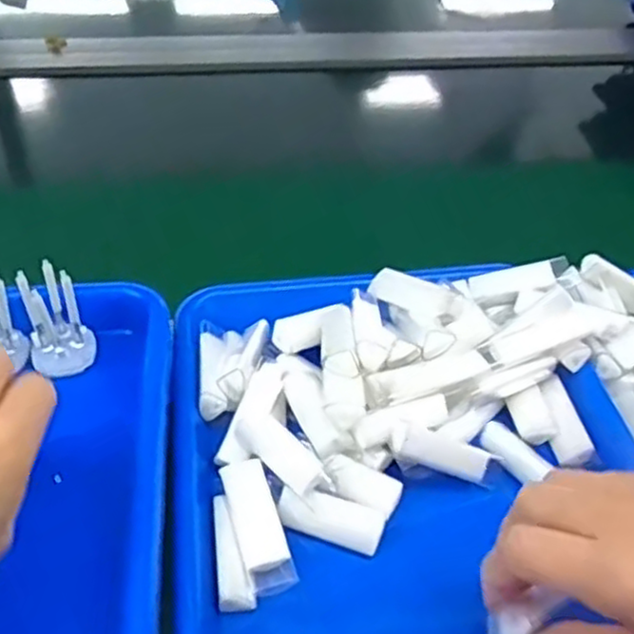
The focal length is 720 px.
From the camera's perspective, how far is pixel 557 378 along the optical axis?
0.435 m

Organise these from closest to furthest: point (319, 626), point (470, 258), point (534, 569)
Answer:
1. point (534, 569)
2. point (319, 626)
3. point (470, 258)

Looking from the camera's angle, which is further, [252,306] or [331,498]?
[252,306]

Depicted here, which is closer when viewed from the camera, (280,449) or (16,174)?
(280,449)

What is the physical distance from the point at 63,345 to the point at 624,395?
33.0 cm

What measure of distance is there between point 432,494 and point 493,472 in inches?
1.46

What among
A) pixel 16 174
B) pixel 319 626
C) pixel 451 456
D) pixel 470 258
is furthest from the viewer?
pixel 470 258

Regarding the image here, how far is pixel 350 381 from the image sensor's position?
1.330 ft

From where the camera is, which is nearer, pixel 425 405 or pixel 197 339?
pixel 425 405

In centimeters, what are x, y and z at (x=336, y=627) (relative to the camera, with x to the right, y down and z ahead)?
(1.0, 15.5, 36.2)

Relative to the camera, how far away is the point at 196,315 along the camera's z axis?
460 mm

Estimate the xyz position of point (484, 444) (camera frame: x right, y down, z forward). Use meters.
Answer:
(0.095, 0.072, 0.410)

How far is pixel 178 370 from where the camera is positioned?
1.396 ft

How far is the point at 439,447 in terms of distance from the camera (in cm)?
39.6

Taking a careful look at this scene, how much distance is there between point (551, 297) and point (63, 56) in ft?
1.994

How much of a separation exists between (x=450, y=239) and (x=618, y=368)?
2.193 meters

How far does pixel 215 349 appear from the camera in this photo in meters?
0.444

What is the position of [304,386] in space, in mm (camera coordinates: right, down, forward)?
(-7, 40, 421)

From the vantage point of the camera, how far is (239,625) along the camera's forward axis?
34.4cm

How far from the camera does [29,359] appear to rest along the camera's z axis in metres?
0.418

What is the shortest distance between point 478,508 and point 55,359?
0.252 metres

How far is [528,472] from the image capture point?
15.69 inches

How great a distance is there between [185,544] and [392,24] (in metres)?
1.103
